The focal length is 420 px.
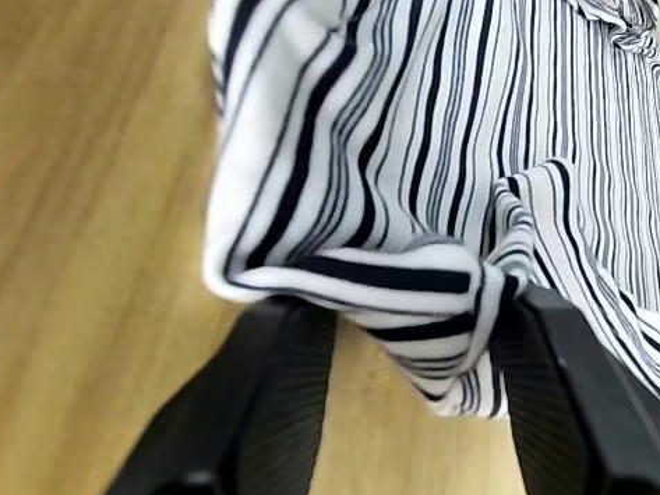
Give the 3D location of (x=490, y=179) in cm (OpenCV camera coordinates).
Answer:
(6.2, -2.7, 16.0)

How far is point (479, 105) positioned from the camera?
0.559 feet

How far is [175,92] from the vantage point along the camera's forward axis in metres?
0.111

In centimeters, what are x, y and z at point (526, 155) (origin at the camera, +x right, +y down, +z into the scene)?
(8.6, -4.0, 17.8)

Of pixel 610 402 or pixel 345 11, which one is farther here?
pixel 345 11

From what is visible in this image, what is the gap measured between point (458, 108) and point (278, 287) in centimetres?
12.0

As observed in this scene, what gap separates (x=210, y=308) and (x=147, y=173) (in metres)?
0.035

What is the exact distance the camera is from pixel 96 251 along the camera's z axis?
97 mm

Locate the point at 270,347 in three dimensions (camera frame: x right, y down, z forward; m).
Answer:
(-0.009, 0.016, 0.068)

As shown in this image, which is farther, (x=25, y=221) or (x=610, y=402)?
(x=25, y=221)

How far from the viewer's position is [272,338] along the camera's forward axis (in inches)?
2.71

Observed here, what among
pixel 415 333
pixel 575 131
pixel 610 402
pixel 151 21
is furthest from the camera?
pixel 575 131

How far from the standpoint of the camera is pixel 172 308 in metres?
0.101

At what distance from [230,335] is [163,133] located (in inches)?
2.37

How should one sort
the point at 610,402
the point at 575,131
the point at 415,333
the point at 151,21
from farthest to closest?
the point at 575,131 > the point at 151,21 > the point at 415,333 > the point at 610,402

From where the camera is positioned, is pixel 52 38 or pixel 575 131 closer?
pixel 52 38

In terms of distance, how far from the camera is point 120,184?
0.102 m

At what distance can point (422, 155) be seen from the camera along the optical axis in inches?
5.80

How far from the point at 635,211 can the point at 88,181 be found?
0.261 meters

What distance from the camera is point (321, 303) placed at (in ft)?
0.252

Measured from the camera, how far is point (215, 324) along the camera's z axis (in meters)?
0.104

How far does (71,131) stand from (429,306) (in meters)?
0.086
